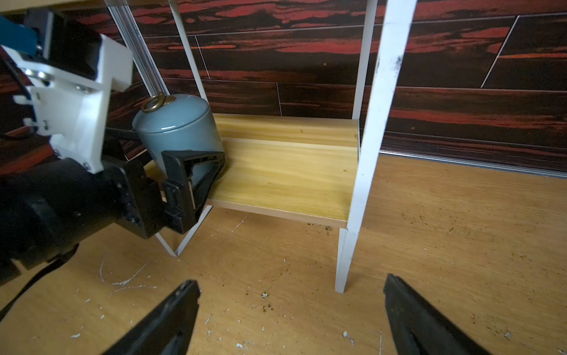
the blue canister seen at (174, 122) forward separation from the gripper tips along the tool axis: 127 mm
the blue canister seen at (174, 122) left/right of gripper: left
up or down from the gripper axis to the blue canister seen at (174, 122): up
